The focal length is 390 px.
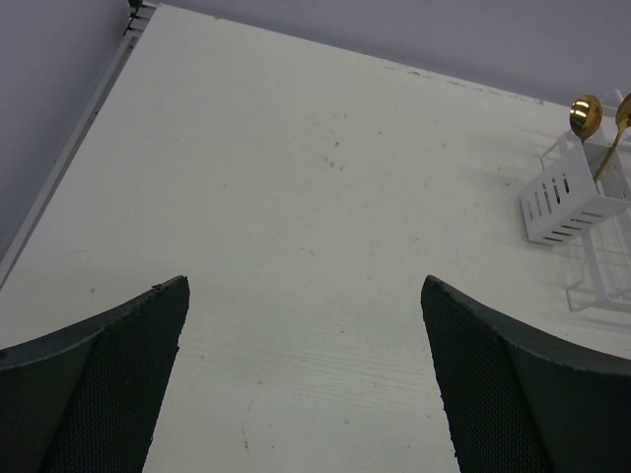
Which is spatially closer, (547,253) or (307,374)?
(307,374)

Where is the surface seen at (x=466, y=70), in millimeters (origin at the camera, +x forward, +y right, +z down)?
(655, 249, -291)

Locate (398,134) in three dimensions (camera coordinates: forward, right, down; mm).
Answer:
(564, 113, -155)

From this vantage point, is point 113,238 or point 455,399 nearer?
point 455,399

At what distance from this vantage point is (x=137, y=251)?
0.41 m

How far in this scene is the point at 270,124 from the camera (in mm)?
528

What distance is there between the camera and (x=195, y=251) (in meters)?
0.43

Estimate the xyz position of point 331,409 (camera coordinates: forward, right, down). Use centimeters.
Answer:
(37.8, 1.0, 16.8)

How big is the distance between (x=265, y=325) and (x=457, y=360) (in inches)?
12.35

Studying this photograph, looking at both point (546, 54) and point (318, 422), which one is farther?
point (546, 54)

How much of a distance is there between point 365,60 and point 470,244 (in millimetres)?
347

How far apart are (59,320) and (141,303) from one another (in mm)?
329

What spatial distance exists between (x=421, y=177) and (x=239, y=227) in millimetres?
260

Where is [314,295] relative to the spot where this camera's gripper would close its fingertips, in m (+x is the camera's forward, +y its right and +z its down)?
(0.280, -0.001, 0.037)

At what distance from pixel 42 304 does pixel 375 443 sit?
35.3 cm

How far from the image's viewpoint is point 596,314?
19.21 inches

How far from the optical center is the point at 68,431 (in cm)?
8.1

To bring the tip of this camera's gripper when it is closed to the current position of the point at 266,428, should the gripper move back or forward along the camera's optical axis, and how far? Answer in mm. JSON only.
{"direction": "forward", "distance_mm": 212}

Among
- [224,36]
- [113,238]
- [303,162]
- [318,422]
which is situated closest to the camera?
[318,422]

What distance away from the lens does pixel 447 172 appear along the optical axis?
0.55 metres

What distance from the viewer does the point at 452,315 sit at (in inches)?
4.52

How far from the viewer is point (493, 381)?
0.09 meters

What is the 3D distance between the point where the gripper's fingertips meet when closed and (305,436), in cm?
26.9

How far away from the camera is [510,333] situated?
8.9 centimetres

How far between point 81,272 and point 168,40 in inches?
14.65

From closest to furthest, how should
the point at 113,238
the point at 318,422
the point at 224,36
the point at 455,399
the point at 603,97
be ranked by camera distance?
the point at 455,399, the point at 318,422, the point at 113,238, the point at 224,36, the point at 603,97

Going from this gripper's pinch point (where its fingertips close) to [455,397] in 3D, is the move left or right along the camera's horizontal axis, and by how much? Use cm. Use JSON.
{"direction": "right", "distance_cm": 4.8}
